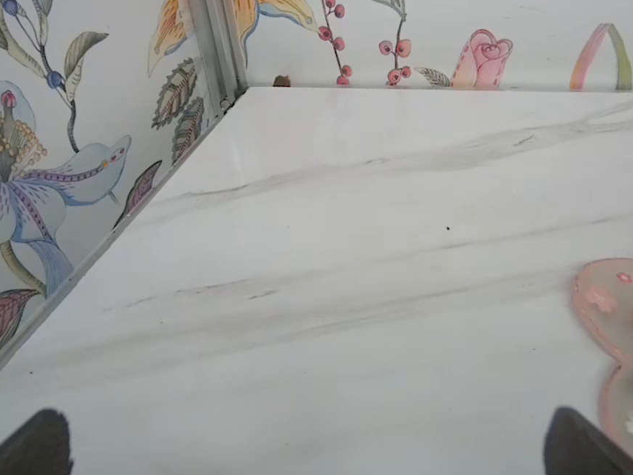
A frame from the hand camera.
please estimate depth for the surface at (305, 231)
32.5 cm.
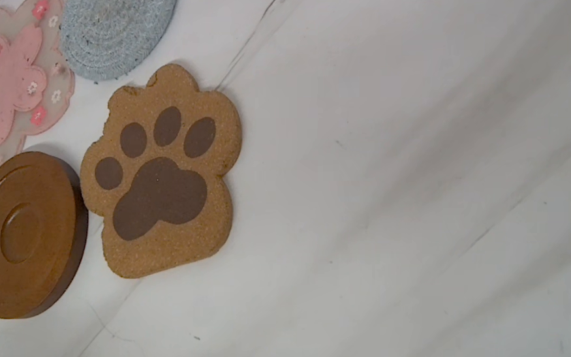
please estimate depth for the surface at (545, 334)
18.8 cm.
